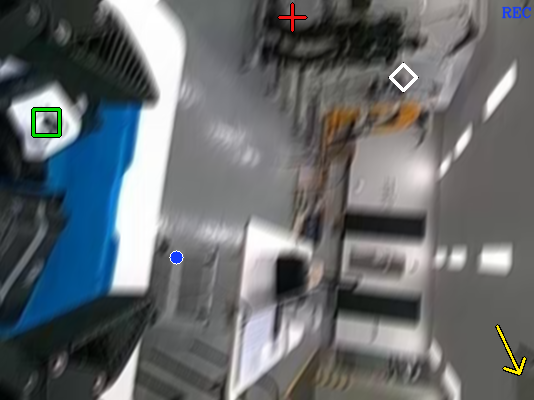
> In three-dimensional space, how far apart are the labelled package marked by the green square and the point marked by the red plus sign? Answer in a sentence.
Measured point to point, the labelled package marked by the green square and the point marked by the red plus sign are 12.7 feet apart.
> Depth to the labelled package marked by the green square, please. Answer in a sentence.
The camera's distance to the labelled package marked by the green square comes out to 1.1 feet.
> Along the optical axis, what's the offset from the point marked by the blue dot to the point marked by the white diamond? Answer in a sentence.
Seen from the camera, the point marked by the white diamond lies further off than the point marked by the blue dot by about 8.4 feet.
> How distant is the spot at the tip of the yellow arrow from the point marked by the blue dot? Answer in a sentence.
The point marked by the blue dot and the spot at the tip of the yellow arrow are 13.3 feet apart.
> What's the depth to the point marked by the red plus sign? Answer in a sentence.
The point marked by the red plus sign sits 12.2 feet from the camera.
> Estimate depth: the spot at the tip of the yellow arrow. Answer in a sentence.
From the viewpoint of this photo, the spot at the tip of the yellow arrow is 11.9 feet away.
